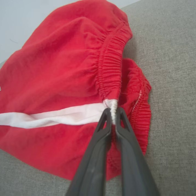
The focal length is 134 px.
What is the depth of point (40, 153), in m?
0.140
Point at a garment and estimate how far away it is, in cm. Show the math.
Location: (53, 76)
Edges: (32, 166), (131, 31)
Apparent size = sqrt((131 - 32)**2 + (166 - 31)**2) = 167 px
Actual size ~ 18.0 cm
Depth = focal length * actual size / apparent size = 134 * 18.0 / 167 = 14.4 cm
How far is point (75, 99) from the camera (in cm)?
13.7
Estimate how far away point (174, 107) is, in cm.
11.5
